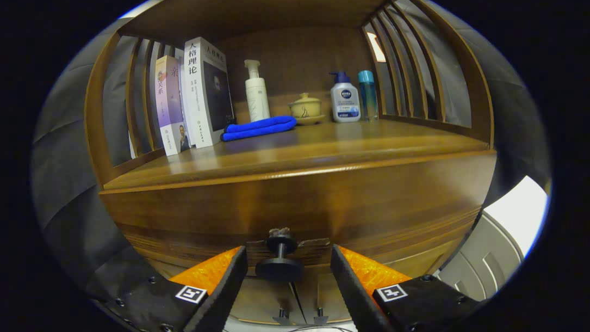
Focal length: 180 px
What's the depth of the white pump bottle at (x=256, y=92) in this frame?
33.3 cm
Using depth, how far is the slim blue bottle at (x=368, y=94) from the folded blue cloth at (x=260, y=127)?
24.9 cm
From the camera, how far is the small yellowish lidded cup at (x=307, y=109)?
34.9 cm
